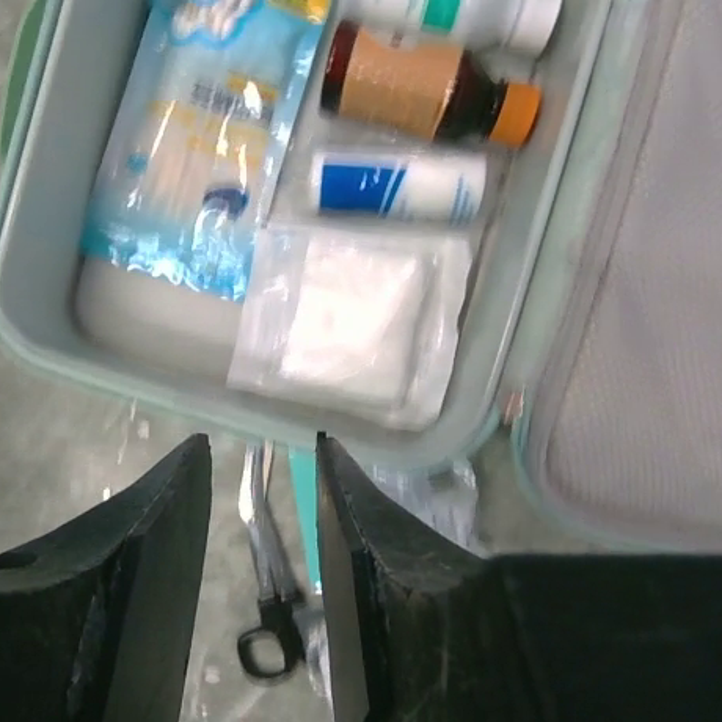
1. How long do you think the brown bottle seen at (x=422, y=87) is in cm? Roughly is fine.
Estimated 10 cm.
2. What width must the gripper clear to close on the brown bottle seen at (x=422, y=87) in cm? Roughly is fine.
Looks like 4 cm.
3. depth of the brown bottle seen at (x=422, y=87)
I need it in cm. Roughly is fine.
It's roughly 28 cm from the lens.
